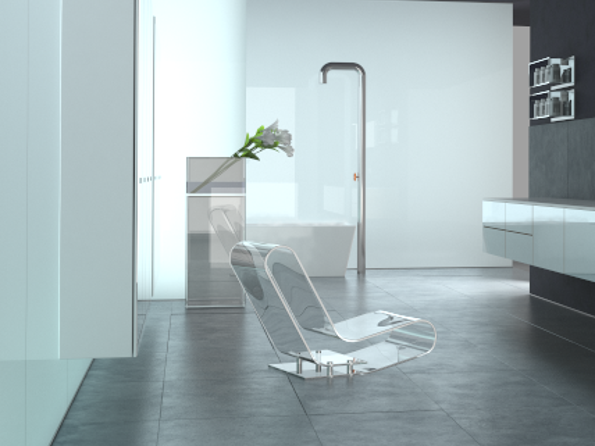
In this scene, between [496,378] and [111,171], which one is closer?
[111,171]

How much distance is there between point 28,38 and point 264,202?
38.8 ft

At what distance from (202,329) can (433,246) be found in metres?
7.14

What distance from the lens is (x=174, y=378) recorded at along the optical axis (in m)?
8.19

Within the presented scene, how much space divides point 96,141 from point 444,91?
36.5 ft

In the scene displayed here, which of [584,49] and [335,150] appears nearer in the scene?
[584,49]

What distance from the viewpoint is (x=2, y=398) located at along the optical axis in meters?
4.64

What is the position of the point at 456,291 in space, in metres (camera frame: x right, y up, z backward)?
(1.80, -0.77, -13.93)

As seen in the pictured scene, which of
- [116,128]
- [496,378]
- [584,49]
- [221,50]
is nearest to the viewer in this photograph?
[116,128]

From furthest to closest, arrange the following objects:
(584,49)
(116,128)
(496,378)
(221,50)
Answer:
(221,50) > (584,49) > (496,378) > (116,128)

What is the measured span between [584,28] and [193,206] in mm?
4195

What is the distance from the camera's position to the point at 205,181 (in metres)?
12.4

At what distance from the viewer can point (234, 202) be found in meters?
12.4

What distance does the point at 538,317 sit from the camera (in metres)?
11.3

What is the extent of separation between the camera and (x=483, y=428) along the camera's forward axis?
254 inches

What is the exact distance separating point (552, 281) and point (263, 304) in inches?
203

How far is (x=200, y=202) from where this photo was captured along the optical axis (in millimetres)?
12360

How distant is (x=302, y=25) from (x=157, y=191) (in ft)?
20.9

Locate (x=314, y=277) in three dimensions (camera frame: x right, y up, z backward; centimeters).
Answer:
(23, -69, -1594)

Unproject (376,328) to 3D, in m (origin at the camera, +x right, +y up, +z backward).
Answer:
(0.53, -0.71, -8.38)

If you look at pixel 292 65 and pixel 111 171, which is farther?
pixel 292 65

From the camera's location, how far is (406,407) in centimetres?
705

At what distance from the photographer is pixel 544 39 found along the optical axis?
12.8 metres
